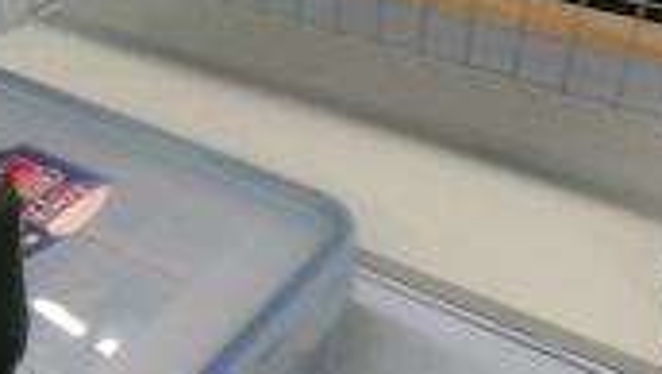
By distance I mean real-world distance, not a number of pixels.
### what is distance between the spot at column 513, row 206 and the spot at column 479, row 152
about 3.9 cm

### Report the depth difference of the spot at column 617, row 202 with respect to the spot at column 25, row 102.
about 5.4 cm

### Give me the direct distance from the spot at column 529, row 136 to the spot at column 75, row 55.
about 23.9 cm

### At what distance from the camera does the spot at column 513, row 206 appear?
about 34.8 cm

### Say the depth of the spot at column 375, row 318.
about 31.3 cm

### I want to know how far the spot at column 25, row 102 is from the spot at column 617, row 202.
about 23.8 cm

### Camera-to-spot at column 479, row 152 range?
about 37.9 cm

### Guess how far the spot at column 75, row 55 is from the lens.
about 44.2 cm

